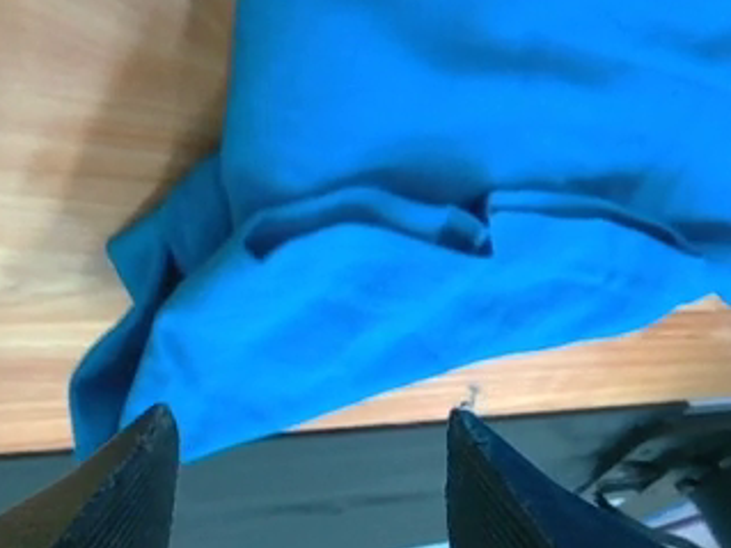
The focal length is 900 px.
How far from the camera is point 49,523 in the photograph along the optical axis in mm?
90

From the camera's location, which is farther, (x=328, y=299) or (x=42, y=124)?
(x=328, y=299)

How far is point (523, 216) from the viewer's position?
235mm

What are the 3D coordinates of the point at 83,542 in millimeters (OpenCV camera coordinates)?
(-28, 27, 86)

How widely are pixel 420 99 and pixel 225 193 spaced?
4.5 centimetres

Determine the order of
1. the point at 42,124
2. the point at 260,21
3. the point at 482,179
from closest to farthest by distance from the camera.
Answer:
the point at 260,21 < the point at 42,124 < the point at 482,179

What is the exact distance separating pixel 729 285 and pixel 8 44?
9.52 inches

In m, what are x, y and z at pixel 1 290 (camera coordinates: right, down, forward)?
(-0.086, 0.004, 0.206)

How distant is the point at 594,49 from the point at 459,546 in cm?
12.2

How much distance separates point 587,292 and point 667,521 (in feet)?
1.11

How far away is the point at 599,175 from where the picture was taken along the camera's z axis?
0.819 ft

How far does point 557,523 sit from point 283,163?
0.10m

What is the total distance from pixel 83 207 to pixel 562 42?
111mm

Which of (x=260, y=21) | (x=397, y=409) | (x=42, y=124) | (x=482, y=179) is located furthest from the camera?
(x=397, y=409)

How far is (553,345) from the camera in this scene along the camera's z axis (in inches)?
11.01

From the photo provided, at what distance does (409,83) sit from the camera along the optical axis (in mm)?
181

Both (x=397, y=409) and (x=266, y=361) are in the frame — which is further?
(x=397, y=409)

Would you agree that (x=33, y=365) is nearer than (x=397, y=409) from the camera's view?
Yes

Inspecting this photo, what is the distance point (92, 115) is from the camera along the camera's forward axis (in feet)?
0.58

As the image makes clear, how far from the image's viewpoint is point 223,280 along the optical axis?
0.560ft

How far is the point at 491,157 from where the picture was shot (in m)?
0.22

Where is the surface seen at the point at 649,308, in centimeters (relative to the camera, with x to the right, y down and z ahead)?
(8.4, 1.0, 27.0)

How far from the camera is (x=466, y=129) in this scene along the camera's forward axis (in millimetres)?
205
